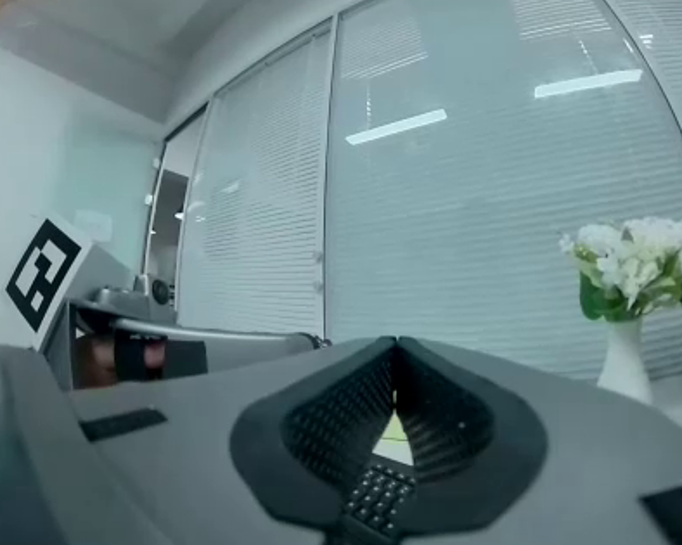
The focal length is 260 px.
Input: camera to point [447, 165] longer than camera to point [167, 128]? Return a boolean.
Output: False
Input: Which object has the greater depth, point [566, 286] or point [257, 108]?
Output: Point [257, 108].
Input: Which has the larger distance to the camera, point [407, 272] or point [248, 59]?
Output: Point [248, 59].
Input: Find the distance between point [265, 21] and the camera.
Output: 123.8 cm.
Input: Can you estimate how far point [257, 108] is from point [407, 272]?
Output: 114.9 cm.
Input: Quick check: how far is point [167, 128] from point [265, 21]?
Output: 127.1 cm.
Input: distance point [447, 165] and point [248, 59]
Output: 147.1 cm.
